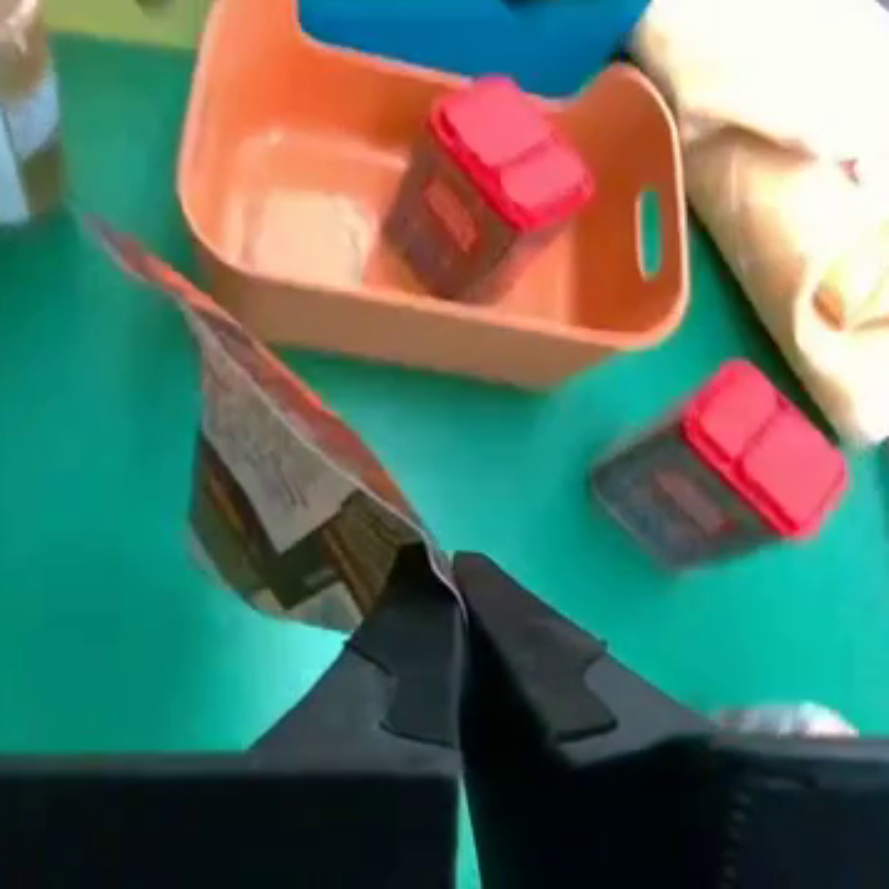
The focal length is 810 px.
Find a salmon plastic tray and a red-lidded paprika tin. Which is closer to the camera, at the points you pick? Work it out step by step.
Salmon plastic tray: pixel (307, 108), depth: about 38.7 cm
Red-lidded paprika tin: pixel (723, 481), depth: about 30.8 cm
Depths: 30.8 < 38.7
Closer to the camera: red-lidded paprika tin
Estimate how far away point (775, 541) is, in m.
0.308
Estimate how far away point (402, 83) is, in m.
0.373
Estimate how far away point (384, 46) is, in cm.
37.9
